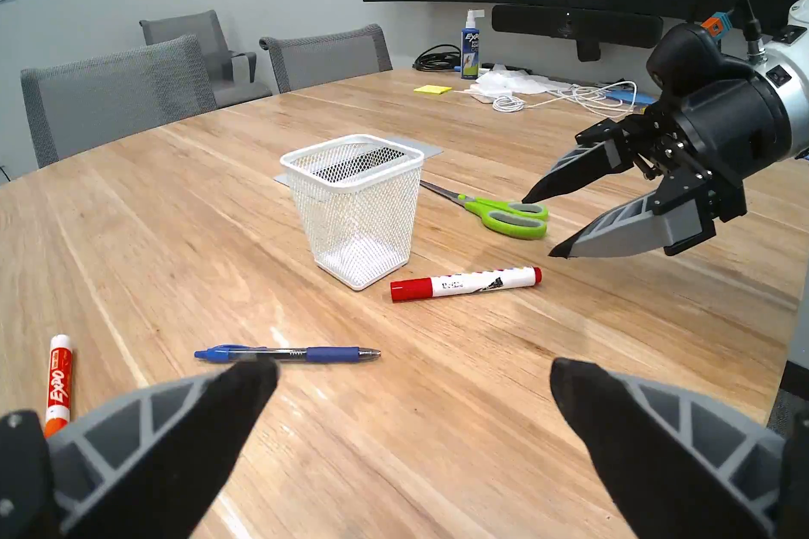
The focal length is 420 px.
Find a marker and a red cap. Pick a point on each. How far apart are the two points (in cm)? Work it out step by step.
Marker: pixel (521, 277), depth ≈ 36.7 cm
Red cap: pixel (410, 289), depth ≈ 35.6 cm
Difference across the image ≈ 9.8 cm
Depth difference = 36.7 - 35.6 = 1.1 cm
Straight-line distance = √(difference across the image² + depth difference²) = √(9.8² + 1.1²) = 9.9 cm
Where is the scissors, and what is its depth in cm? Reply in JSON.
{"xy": [521, 221], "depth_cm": 46.1}
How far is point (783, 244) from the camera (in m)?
0.435
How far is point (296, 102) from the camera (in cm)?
99.7
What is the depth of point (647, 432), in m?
0.072
